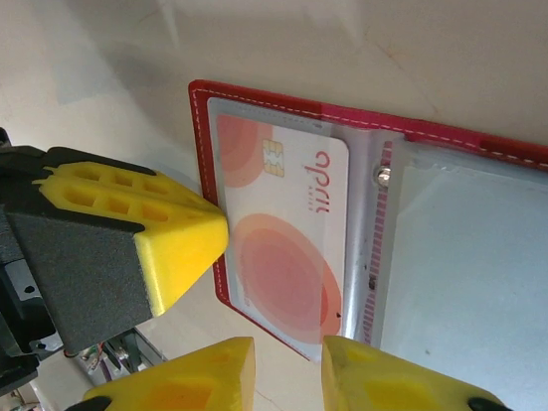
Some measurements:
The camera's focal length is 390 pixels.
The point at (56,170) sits 14cm from the camera.
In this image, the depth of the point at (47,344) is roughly 14cm.
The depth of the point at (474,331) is 9cm.
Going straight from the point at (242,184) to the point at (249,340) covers 6cm.
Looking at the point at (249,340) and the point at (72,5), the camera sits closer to the point at (249,340).
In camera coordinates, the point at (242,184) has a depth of 14cm.
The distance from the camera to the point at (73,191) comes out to 13cm.
